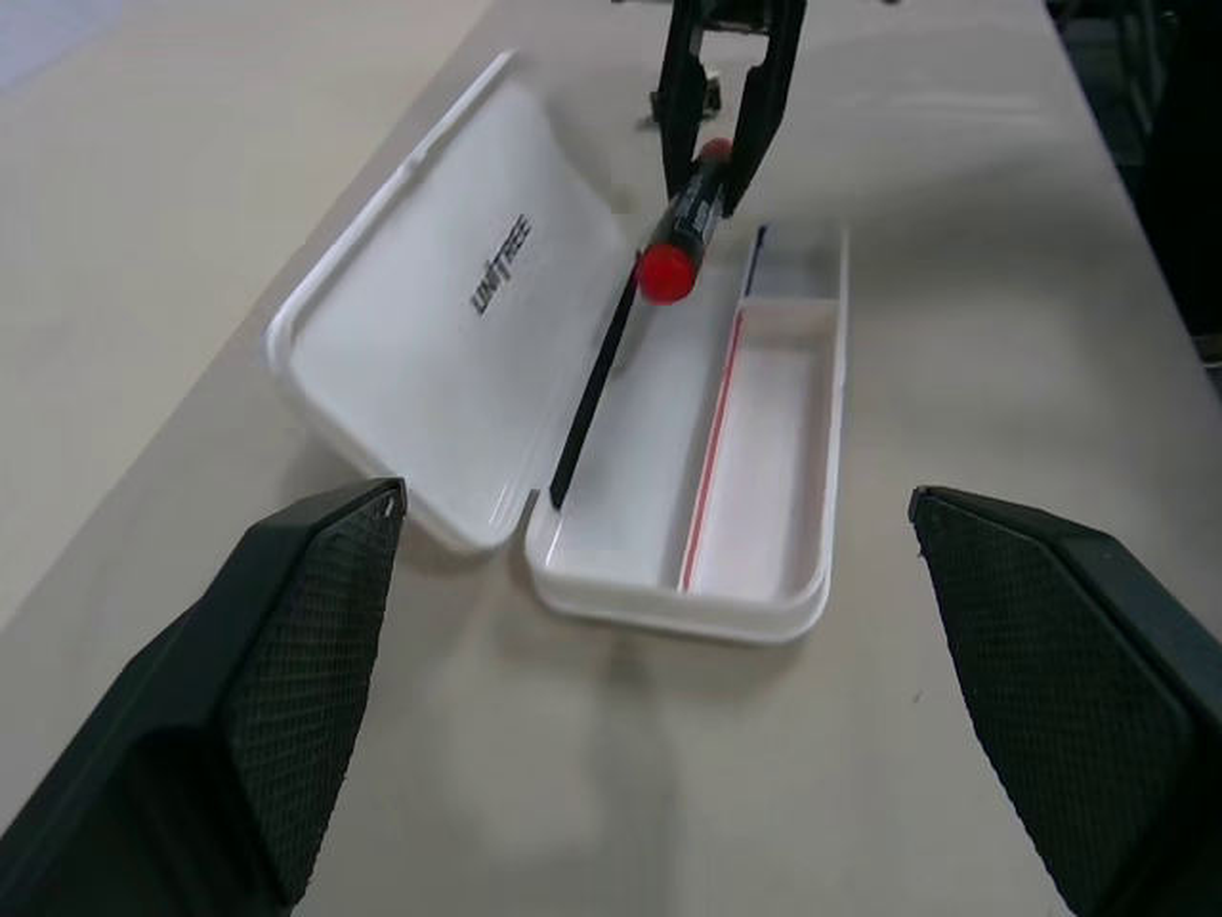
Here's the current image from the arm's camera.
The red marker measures 0.7 inches across.
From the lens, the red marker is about 9.9 inches away.
